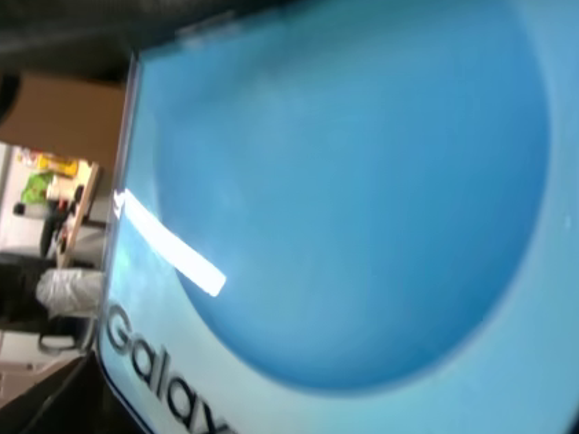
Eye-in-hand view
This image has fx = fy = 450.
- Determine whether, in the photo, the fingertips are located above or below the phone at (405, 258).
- In the photo, the fingertips are below the phone at (405, 258).
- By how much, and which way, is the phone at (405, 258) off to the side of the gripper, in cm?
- Roughly 1.4 cm right.
